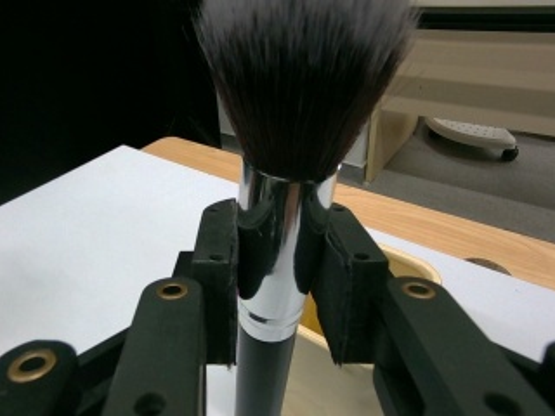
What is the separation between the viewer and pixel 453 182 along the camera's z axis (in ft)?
5.13

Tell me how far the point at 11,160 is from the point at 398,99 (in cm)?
132.9

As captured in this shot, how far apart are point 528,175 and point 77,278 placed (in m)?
1.72

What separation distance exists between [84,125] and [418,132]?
1.54 m

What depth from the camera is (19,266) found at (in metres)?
0.38

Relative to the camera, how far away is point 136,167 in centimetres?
55.3

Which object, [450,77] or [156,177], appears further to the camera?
[450,77]

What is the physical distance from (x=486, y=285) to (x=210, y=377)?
248 millimetres

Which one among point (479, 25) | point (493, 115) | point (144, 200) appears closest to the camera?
point (144, 200)

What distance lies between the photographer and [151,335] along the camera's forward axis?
53 mm

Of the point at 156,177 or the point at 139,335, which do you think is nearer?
the point at 139,335

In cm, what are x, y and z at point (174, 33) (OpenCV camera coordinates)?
(-38.8, -65.4, 137.7)

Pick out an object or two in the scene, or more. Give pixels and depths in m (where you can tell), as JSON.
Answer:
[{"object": "cup", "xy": [330, 387], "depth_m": 0.185}, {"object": "brush", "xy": [290, 148]}]

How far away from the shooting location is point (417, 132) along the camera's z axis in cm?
194.5

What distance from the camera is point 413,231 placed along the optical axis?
42.9 centimetres

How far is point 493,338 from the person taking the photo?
0.30 meters

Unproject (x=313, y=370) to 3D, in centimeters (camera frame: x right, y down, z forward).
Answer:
(1.7, 8.0, 18.7)

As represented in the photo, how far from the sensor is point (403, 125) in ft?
5.69
